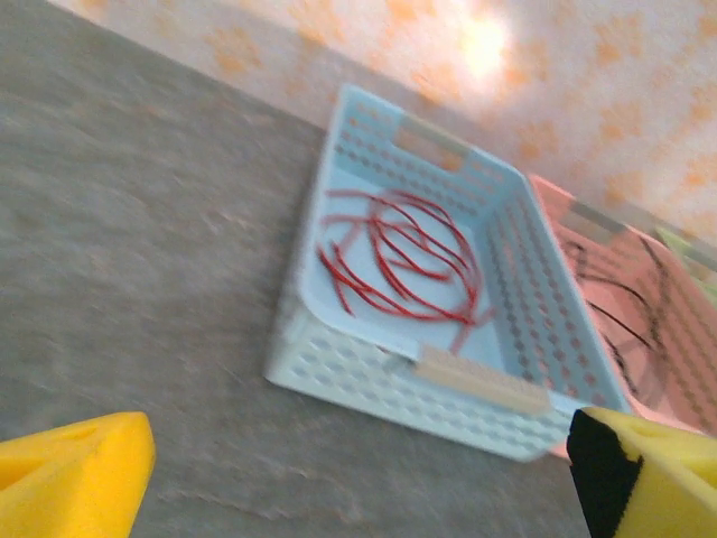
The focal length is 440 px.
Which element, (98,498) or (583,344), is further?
(583,344)

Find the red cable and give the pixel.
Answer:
(403,263)

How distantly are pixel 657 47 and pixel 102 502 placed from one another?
1.932ft

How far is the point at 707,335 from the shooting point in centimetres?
43.5

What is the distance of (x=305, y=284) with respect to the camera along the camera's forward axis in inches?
8.09

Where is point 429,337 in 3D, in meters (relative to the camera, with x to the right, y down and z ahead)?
(0.060, 0.053, 0.344)

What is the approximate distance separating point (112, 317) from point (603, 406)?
29.2cm

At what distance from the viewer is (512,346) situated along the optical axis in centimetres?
36.2

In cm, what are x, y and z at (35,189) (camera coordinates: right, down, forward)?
(-20.1, -5.1, 27.7)

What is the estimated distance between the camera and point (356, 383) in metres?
0.241

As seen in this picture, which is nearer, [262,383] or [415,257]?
[262,383]

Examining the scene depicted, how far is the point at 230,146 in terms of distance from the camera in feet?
1.330

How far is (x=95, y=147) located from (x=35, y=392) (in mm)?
200

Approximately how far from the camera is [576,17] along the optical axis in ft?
1.437

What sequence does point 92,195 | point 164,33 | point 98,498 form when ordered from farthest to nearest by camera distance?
point 164,33, point 92,195, point 98,498

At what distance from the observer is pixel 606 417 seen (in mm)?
83

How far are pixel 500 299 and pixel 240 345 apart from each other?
0.244 meters

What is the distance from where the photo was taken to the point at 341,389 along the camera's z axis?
250 mm
